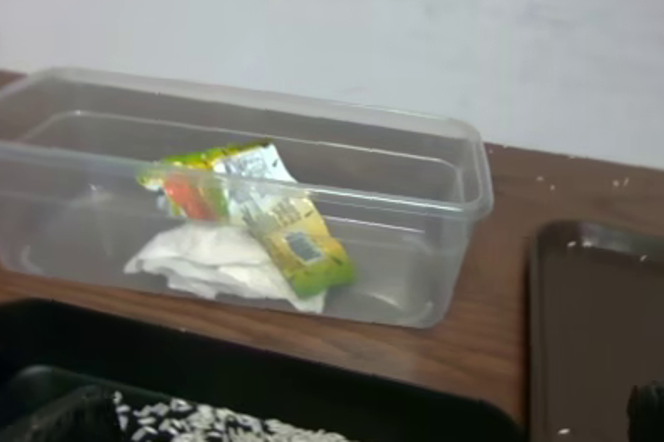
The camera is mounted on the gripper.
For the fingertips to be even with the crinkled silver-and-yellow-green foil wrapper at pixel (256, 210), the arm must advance 0.202 m.
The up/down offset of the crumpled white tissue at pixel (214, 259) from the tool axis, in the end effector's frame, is 0.095 m down.
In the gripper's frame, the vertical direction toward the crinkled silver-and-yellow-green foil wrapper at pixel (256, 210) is down.
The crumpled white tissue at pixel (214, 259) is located 0.254 m from the end effector's fingertips.
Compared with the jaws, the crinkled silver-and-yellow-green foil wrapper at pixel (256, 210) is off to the left.
